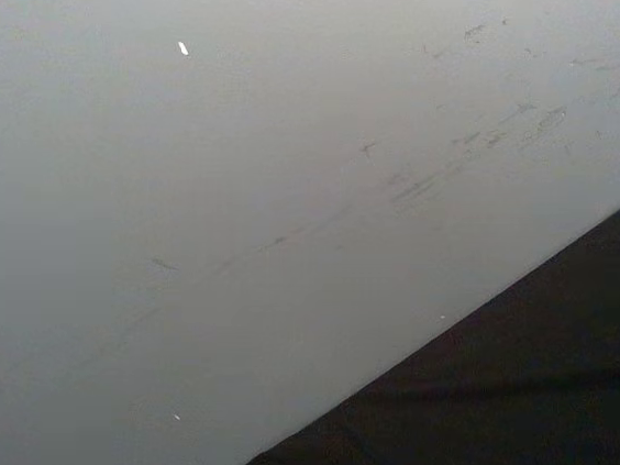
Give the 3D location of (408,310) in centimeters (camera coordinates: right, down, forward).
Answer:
(10.4, 8.2, 45.5)

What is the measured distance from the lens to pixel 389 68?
0.403 metres

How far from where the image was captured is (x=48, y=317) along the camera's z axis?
351 mm

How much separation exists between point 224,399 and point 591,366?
35.5cm

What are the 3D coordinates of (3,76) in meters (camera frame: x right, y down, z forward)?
(-0.219, -0.112, 0.313)

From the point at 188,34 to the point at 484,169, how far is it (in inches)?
12.47

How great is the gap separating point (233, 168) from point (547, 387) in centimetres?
35.4

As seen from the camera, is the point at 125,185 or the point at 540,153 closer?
the point at 125,185

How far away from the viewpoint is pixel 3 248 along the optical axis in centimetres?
33.2

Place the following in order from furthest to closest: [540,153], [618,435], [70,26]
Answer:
[540,153] > [618,435] > [70,26]

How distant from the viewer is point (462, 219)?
45.7cm

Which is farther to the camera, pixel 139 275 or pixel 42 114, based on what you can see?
pixel 139 275

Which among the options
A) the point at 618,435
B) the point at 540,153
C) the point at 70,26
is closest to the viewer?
the point at 70,26

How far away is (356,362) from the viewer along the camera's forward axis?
1.465 feet

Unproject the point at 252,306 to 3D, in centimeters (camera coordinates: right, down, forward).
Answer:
(-5.3, 6.8, 40.2)

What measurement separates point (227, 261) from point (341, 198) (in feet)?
0.395

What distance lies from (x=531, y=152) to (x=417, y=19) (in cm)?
19.5

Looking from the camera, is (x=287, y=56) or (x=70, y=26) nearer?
(x=70, y=26)

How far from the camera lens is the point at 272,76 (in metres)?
0.371

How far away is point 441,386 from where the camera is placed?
0.415m

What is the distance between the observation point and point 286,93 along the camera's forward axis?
14.87 inches

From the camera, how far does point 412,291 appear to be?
17.82 inches

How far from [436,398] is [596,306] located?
0.674 feet
